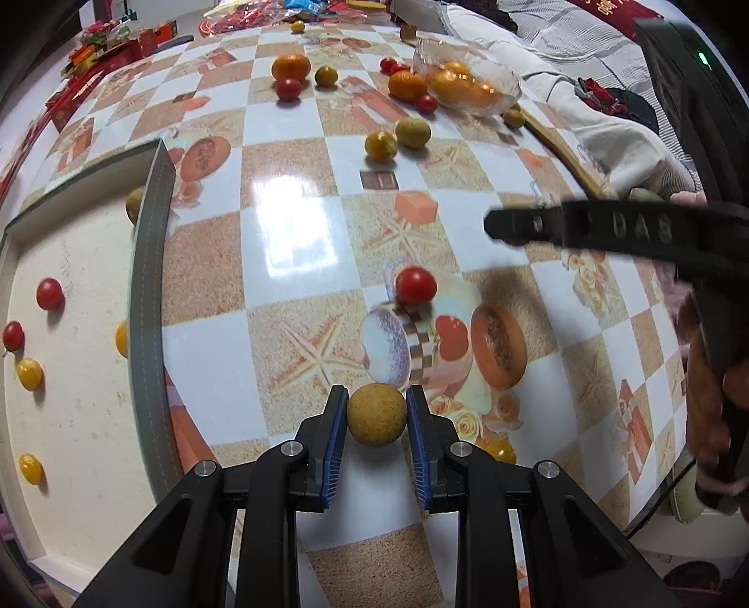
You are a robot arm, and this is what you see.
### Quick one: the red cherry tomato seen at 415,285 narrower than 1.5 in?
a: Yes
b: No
a

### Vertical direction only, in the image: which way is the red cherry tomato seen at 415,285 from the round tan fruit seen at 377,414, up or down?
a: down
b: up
b

